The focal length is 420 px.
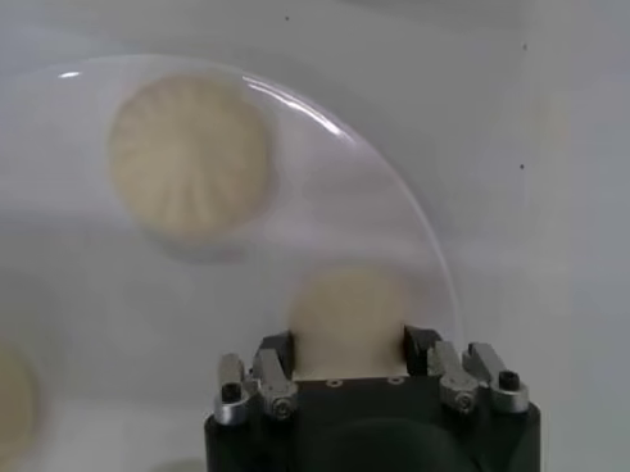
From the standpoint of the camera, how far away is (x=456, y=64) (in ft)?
0.97

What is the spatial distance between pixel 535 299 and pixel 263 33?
252 mm

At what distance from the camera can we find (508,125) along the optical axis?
300 millimetres

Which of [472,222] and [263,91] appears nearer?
[263,91]

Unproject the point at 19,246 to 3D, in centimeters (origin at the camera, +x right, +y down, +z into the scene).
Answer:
(-14.8, 0.6, 21.5)

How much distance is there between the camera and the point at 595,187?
310 mm

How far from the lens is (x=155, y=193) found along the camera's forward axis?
8.76 inches

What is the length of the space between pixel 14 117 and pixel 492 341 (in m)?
0.30

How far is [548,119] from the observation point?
1.012 ft

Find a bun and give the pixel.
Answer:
(349, 321)

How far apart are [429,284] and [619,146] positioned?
0.666ft

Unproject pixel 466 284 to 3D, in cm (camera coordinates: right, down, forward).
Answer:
(10.0, 3.2, 27.6)

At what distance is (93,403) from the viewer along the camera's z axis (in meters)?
0.22

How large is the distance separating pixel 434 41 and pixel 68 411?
318mm

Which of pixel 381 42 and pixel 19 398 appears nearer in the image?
pixel 19 398

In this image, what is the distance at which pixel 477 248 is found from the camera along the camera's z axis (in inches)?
11.08

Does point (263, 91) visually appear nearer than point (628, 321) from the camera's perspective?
Yes

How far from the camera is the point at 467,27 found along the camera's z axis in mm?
304
